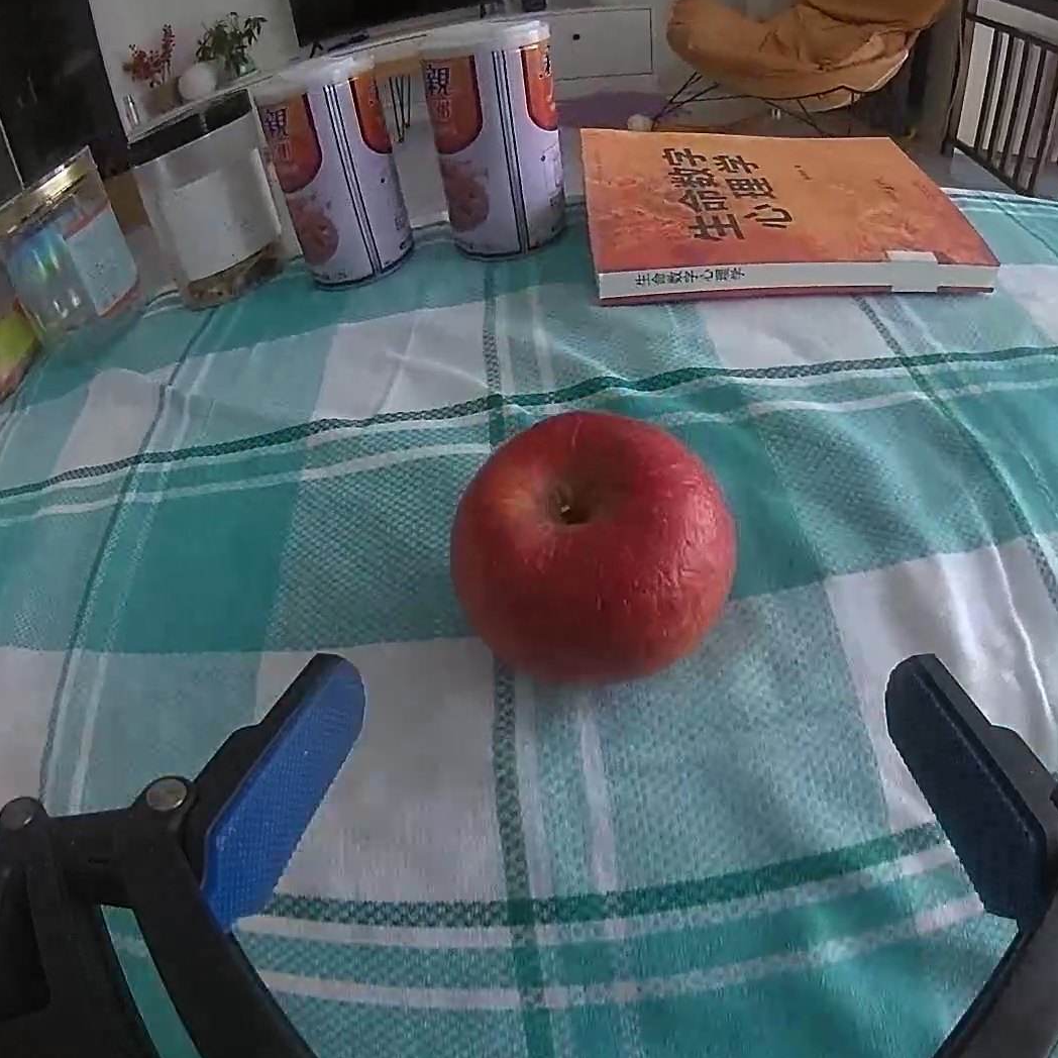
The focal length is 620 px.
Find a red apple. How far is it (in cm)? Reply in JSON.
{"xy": [592, 540], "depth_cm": 12.5}
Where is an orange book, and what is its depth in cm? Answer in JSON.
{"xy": [688, 212], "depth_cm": 27.6}
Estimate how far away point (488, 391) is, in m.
0.236
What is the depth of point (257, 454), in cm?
22.0
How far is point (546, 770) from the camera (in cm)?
14.1
